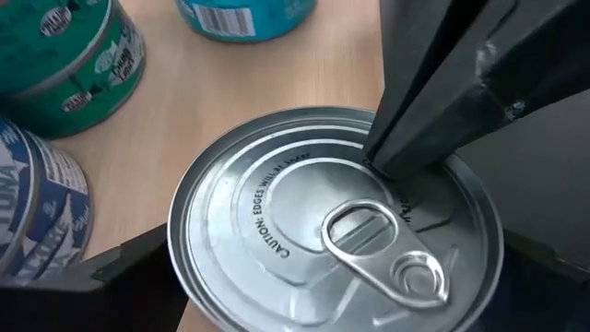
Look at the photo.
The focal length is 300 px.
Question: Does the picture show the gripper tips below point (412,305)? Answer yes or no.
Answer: No.

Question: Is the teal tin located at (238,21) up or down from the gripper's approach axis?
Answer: Up.

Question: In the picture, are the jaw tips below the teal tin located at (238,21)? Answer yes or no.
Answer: Yes.

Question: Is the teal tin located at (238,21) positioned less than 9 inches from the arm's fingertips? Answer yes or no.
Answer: Yes.

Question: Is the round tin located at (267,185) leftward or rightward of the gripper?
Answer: left

